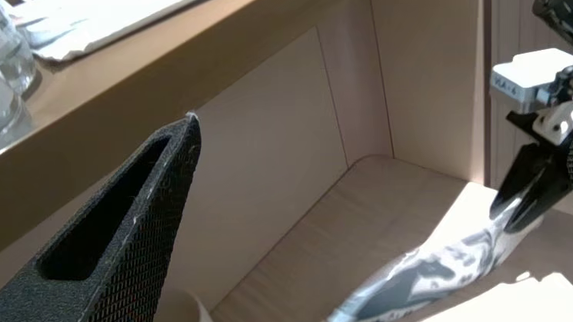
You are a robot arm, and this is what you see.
[INFO] distance from camera to pixel (174, 291): 439 millimeters
[INFO] pixel (403, 85) / pixel (152, 105) distance: 408 millimeters
[INFO] shallower of pixel (403, 85) and pixel (147, 267): pixel (147, 267)
[INFO] pixel (540, 277) vs pixel (152, 105) nearer: pixel (152, 105)
[INFO] pixel (147, 267) to pixel (174, 291) straight line: 360 millimeters
[INFO] distance camera to pixel (434, 183): 579 millimeters
